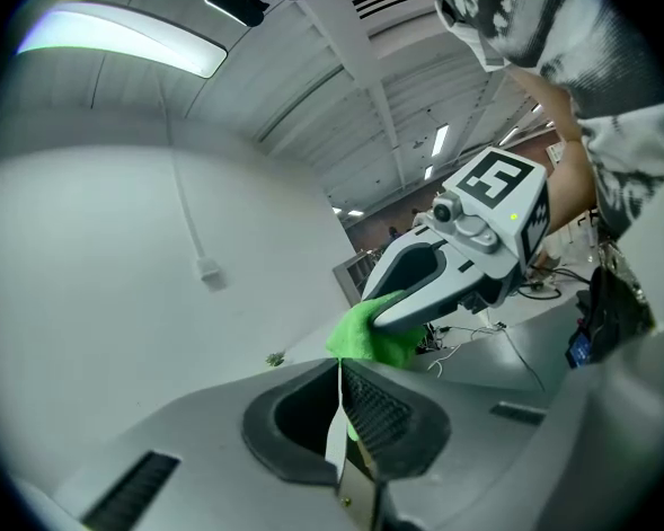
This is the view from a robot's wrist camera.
[INFO] farther object (the point at [353, 145] | the green cloth at [369, 332]): The point at [353, 145]
[INFO] the point at [390, 124] depth (from camera): 6.3 feet
[INFO] dist the green cloth at [369, 332] to the point at [325, 145]: 8.8 feet
[INFO] the point at [325, 145] z-depth: 7.0 feet
